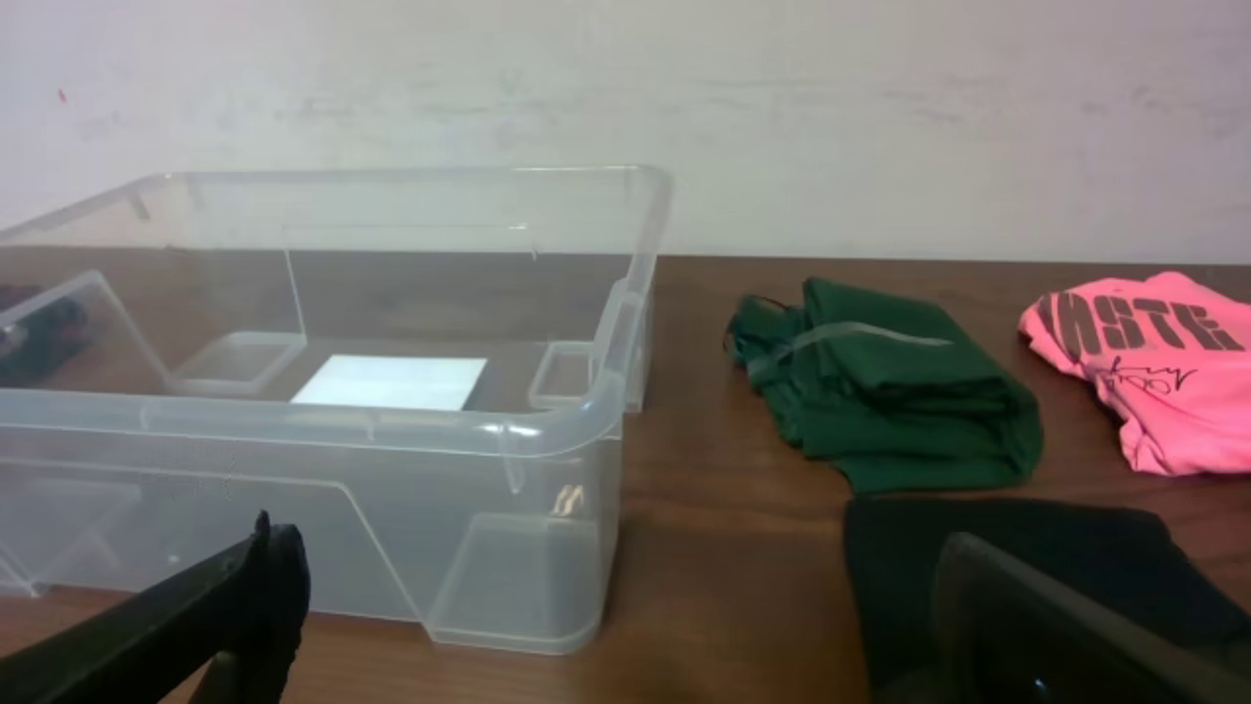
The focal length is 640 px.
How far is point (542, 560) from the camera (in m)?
0.226
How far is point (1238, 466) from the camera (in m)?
0.326
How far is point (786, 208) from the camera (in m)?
0.583
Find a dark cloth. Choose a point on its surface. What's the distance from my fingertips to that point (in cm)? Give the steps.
Where the fingertips would meet: at (618, 582), depth ≈ 9.5 cm
Dark cloth: at (892, 399), depth ≈ 33.7 cm
Forward = object depth − fingertip depth = 33.7 − 9.5 = 24.2 cm
Right of the fingertips ≈ 14.5 cm
Down from the fingertips ≈ -0.8 cm
Distance = √(forward² + right² + down²) = √(24.2² + 14.5² + (-0.8)²) = 28.2 cm
